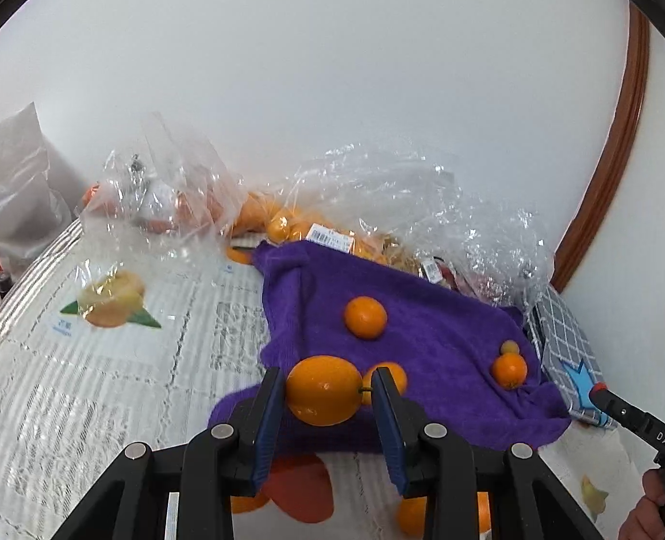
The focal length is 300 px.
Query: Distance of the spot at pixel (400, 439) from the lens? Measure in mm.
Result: 73 millimeters from the camera.
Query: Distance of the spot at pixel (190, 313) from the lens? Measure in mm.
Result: 220 millimeters from the camera.
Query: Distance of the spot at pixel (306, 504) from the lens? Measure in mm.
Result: 127 millimeters from the camera.
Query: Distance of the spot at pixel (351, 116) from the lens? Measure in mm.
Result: 410 millimeters from the camera.
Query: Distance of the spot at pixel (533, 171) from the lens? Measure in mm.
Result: 509 millimeters from the camera.
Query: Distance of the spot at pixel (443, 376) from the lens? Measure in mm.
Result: 267 millimeters from the camera.
